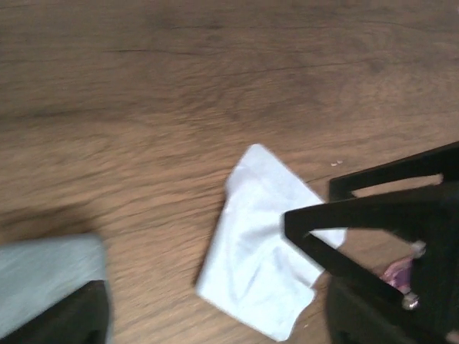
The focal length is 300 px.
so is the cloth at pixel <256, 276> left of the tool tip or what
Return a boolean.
False
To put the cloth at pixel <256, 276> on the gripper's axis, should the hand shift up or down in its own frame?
Down.
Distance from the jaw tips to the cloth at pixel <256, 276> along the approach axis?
About 0.136 metres.
